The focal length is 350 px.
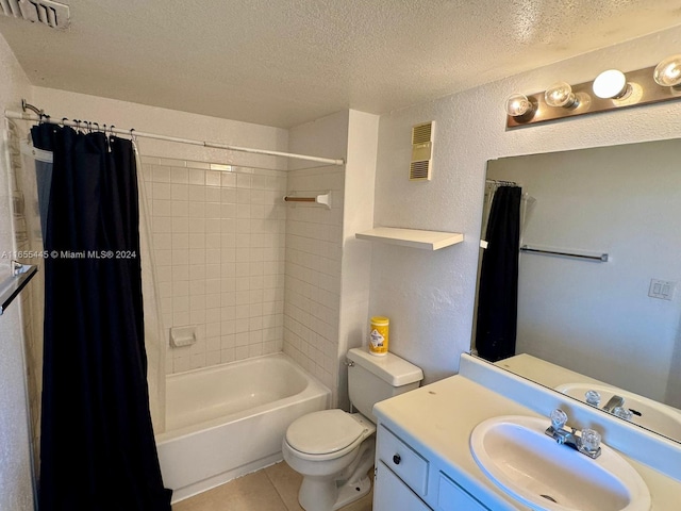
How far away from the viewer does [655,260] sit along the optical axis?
3.68ft

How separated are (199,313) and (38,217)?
1.31 meters

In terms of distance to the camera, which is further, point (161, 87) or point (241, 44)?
point (161, 87)

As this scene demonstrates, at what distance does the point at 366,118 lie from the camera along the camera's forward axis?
2.14 meters

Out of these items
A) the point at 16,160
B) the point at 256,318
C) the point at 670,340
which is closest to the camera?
the point at 670,340

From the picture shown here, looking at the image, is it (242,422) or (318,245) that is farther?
(318,245)

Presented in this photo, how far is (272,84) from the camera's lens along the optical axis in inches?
66.6

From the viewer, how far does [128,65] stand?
60.1 inches

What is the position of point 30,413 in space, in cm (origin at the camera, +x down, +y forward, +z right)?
(65, 143, -127)

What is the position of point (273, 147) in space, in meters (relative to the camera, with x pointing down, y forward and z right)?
(-0.82, 2.67, -0.51)

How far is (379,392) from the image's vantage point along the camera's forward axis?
1.95 m

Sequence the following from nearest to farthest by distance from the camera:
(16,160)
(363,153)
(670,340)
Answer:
1. (670,340)
2. (16,160)
3. (363,153)

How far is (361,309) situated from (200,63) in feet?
5.21

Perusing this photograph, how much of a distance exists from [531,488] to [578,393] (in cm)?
38

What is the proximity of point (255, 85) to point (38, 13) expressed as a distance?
82 centimetres

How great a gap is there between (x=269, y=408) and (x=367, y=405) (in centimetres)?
58

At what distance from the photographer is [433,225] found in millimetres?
1836

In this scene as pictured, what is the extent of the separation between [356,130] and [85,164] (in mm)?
1381

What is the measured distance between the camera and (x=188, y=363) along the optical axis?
2.55 metres

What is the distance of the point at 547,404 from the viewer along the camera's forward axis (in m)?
1.35

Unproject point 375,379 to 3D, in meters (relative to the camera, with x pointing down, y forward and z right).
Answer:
(0.70, 1.97, 0.19)

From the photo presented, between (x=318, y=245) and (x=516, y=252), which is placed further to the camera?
(x=318, y=245)

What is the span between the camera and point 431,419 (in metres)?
1.31
